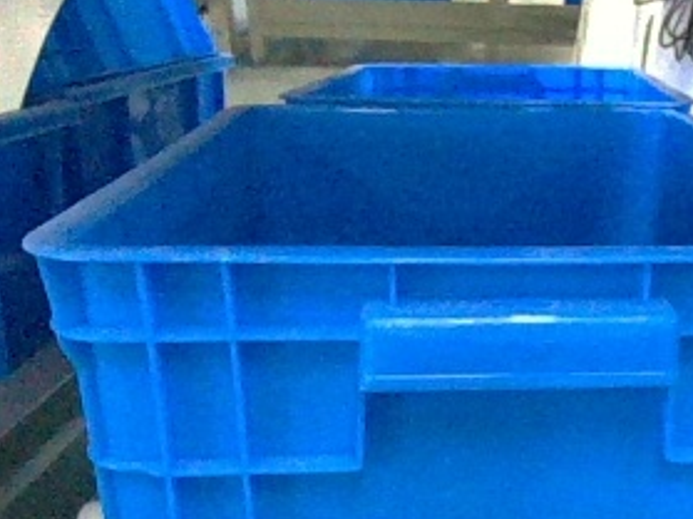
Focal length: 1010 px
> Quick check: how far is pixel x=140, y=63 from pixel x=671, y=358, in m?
Around 0.748 m.
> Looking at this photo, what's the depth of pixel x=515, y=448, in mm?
The camera is 344 mm from pixel x=515, y=448.
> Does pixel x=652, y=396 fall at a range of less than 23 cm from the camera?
no
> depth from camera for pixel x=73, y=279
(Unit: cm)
33.9 cm.
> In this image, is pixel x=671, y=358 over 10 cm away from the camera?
yes
